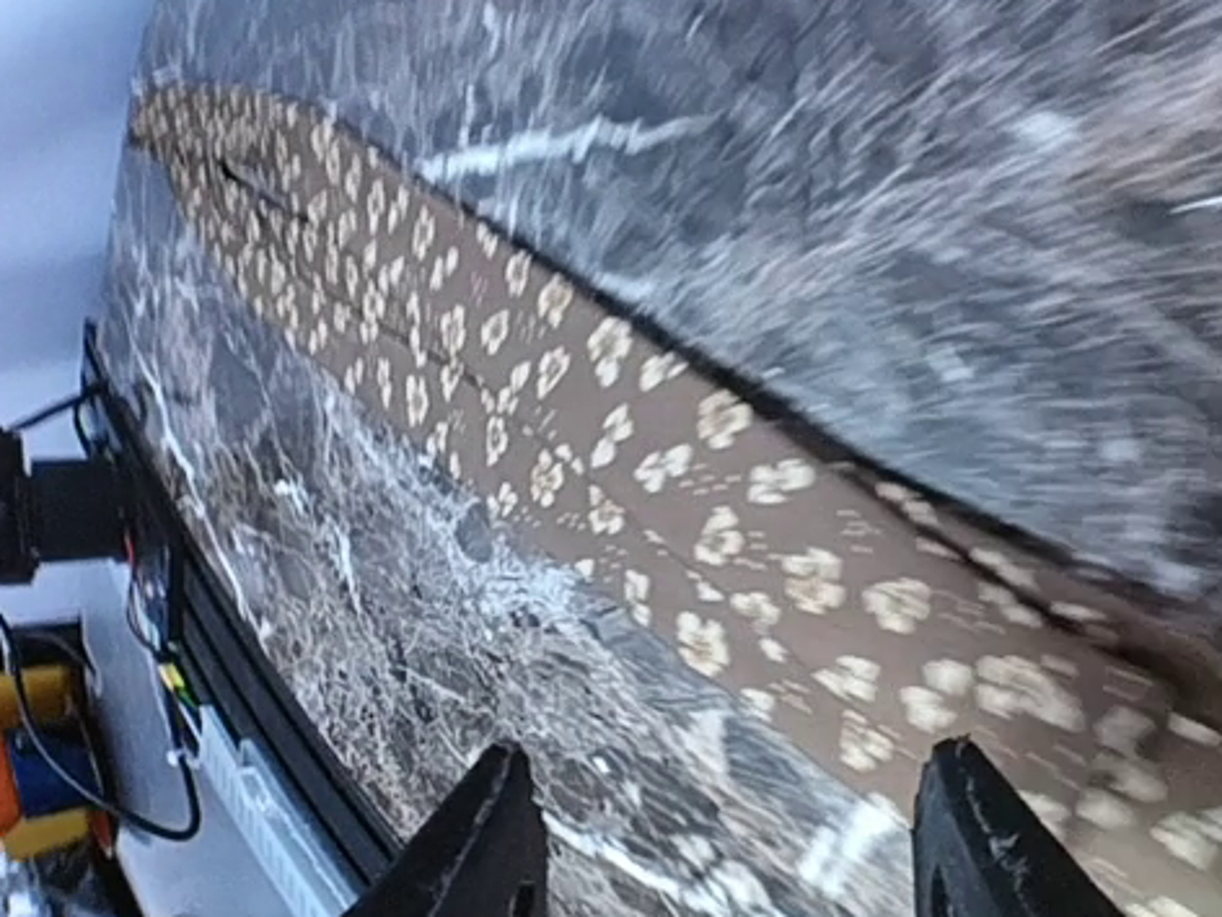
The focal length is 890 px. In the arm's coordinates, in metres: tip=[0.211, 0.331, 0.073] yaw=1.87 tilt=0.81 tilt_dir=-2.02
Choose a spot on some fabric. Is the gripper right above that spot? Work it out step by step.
Fabric: at (886, 625)
Spot straight below the gripper: (934, 669)
Gap right in the picture ~ -0.010 m
Gap up in the picture ~ 0.006 m
Picture right, in the arm's axes = (cos(yaw), sin(yaw)) = (cos(1.87), sin(1.87)) = (-0.295, 0.956)
Picture up, in the arm's axes = (-sin(yaw), cos(yaw)) = (-0.956, -0.295)
Move = gap right * picture right + gap up * picture up = -0.010 * (-0.295, 0.956) + 0.006 * (-0.956, -0.295) = (-0.003, -0.011) m
New position = tip + move = (0.211, 0.331) + (-0.003, -0.011) = (0.208, 0.320) m
Length of the move = sqrt((-0.003)**2 + (-0.011)**2) = 0.011 m
Lined up (within 0.02 m)? 0.011 < 0.02, so yes
